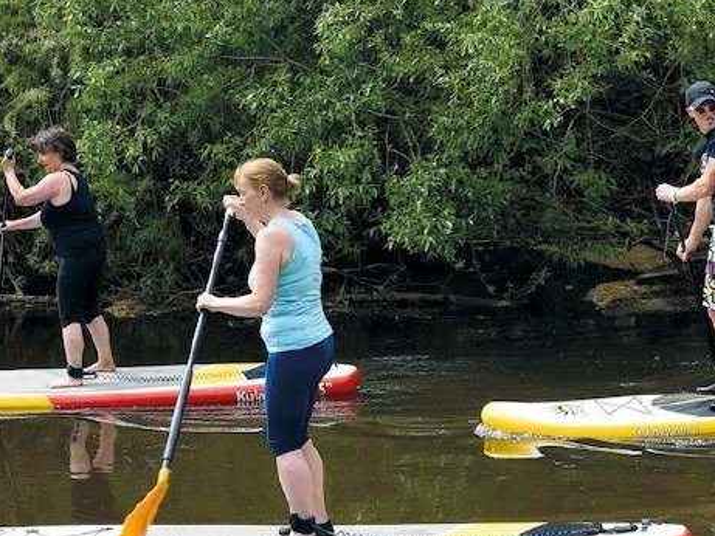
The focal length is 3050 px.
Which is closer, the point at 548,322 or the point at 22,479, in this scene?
the point at 22,479

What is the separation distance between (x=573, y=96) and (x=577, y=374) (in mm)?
1861

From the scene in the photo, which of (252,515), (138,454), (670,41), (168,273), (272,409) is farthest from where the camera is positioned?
(168,273)

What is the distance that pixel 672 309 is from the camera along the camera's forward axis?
25045 mm

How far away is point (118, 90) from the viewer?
23.8 m

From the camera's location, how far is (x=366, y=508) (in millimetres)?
13583

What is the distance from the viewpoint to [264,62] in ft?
78.1

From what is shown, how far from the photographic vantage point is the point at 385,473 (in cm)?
1488

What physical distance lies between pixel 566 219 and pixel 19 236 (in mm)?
6550

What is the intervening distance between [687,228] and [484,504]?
11777mm

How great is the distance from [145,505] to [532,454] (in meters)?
4.39

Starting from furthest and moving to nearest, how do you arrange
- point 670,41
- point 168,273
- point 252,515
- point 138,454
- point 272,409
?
point 168,273 > point 670,41 > point 138,454 > point 252,515 > point 272,409

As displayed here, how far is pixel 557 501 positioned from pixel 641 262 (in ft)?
44.0

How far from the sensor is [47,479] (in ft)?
49.6

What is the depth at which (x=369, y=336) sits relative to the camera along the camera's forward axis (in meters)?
23.8

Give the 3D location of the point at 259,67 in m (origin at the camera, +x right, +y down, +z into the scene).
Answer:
(-0.77, -1.57, 23.93)

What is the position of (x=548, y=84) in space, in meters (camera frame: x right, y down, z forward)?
(1.34, -1.29, 21.38)

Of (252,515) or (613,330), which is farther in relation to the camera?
(613,330)

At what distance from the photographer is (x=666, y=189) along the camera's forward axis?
16.2 metres

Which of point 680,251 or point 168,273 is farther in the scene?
point 168,273

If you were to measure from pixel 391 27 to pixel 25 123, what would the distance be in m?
6.20

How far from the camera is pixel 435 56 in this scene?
70.7 feet

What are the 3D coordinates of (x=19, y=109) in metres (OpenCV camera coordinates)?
(-2.91, -1.37, 26.29)
